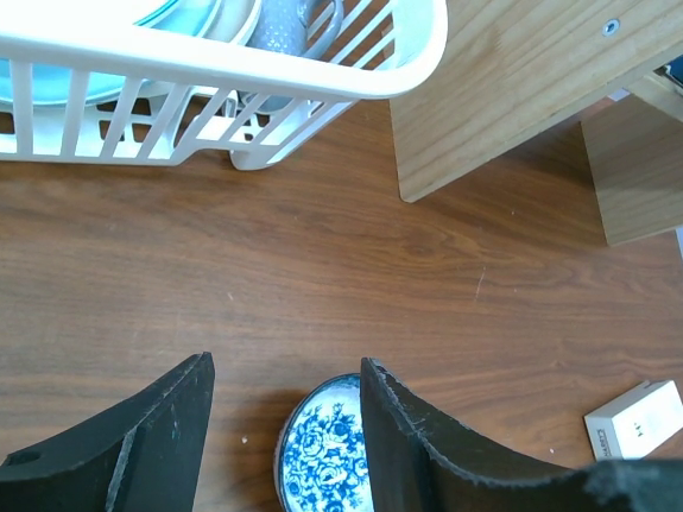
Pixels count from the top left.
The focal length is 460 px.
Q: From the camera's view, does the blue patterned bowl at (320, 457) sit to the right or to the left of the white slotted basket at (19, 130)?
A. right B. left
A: A
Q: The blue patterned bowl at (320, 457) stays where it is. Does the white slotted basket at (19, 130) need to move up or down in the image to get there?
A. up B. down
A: B
